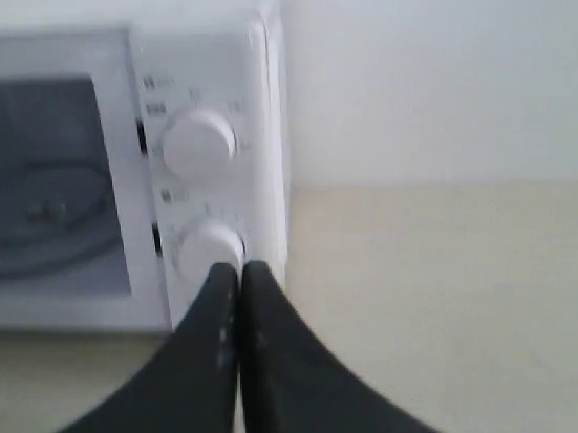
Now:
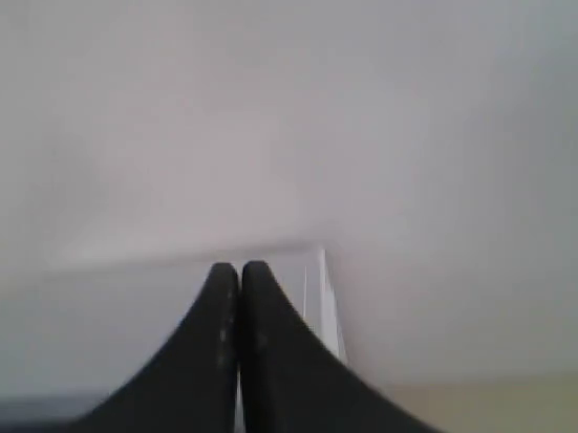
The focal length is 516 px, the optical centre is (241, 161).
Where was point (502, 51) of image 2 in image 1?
out of view
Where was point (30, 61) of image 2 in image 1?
out of view
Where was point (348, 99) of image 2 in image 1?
out of view
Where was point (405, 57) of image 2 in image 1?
out of view
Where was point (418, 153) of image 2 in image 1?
out of view
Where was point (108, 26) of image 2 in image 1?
out of view
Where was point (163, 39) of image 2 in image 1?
out of view
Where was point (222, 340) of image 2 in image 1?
on the gripper
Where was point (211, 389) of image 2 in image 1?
on the gripper
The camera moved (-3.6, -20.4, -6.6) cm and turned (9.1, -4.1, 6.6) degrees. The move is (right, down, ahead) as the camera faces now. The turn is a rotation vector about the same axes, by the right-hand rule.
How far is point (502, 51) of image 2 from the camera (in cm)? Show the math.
Match in image 1: out of view, so can't triangulate
Depth ≈ 54.1 cm
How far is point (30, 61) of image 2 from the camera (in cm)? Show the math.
Match in image 1: out of view, so can't triangulate
Depth ≈ 62.8 cm
